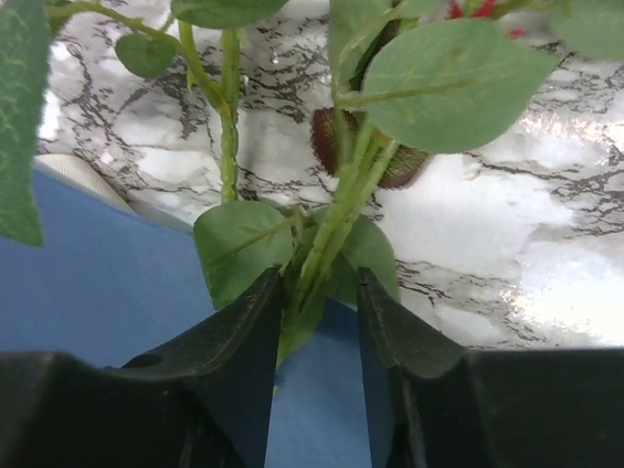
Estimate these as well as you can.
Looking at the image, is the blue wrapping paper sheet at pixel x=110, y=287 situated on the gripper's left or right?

left

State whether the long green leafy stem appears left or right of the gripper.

right

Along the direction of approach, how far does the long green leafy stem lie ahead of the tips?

0.005 metres

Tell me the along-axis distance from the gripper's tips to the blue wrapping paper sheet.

0.010 metres

